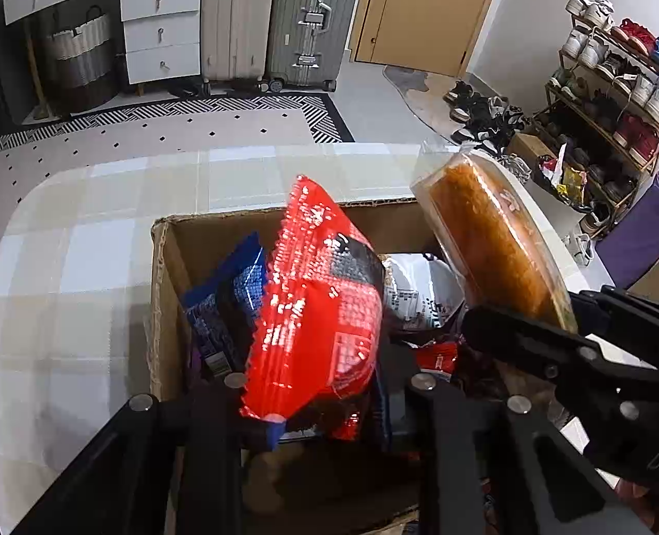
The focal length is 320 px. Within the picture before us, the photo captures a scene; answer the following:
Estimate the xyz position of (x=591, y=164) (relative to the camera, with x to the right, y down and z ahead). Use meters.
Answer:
(1.465, -0.537, 1.245)

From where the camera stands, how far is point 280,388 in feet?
0.263

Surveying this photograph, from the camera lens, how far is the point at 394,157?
1.355 feet

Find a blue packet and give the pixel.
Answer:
(234, 297)

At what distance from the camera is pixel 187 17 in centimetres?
105.5

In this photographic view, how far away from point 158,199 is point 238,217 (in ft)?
0.534

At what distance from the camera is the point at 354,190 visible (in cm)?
35.6

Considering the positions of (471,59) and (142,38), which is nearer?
(142,38)

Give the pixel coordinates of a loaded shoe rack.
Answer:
(621, 85)

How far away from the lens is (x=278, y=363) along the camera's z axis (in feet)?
0.269

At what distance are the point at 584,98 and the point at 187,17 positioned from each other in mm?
2204

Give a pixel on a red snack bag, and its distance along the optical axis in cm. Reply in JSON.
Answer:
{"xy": [316, 308], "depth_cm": 9.0}

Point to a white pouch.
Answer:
(420, 292)

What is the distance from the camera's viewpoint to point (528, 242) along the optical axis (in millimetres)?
121

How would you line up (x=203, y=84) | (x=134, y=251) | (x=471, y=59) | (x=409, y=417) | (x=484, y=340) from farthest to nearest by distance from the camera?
(x=471, y=59) → (x=203, y=84) → (x=134, y=251) → (x=484, y=340) → (x=409, y=417)

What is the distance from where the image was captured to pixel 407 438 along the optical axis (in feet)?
0.236

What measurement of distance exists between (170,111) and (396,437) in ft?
5.851

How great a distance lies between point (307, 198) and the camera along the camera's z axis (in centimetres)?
10.7

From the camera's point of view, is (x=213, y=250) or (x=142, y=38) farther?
(x=142, y=38)

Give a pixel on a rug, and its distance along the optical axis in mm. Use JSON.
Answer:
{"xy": [146, 137], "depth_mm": 1243}

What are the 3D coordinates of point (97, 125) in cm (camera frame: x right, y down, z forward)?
(-127.9, -73.9, 125.2)

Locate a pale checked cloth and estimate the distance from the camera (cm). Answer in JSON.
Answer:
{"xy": [84, 246], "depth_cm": 24.2}

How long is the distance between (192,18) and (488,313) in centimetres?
170.3
